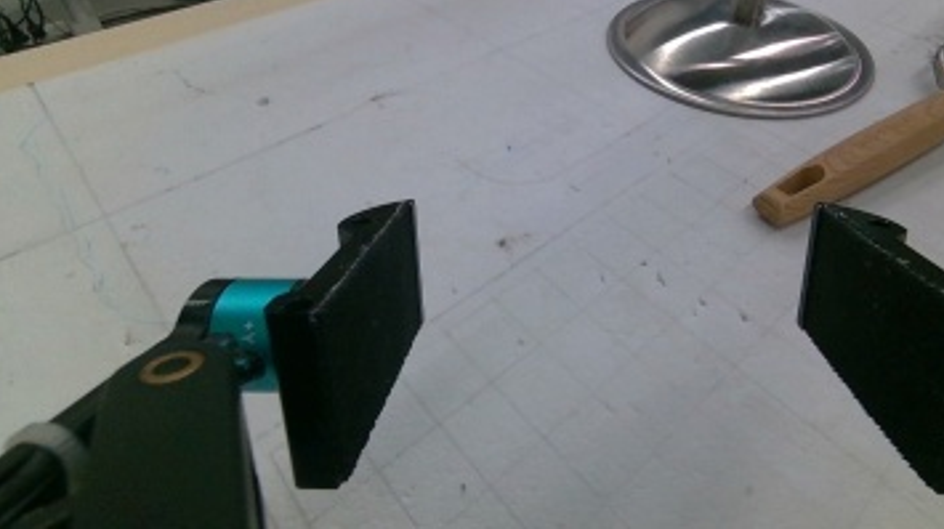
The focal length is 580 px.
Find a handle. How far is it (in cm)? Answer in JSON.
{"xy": [873, 150], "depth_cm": 23.8}
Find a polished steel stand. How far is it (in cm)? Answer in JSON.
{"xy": [732, 51], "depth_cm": 31.6}
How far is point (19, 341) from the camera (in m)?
0.182
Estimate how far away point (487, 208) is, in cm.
23.2
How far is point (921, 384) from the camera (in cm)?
7.4
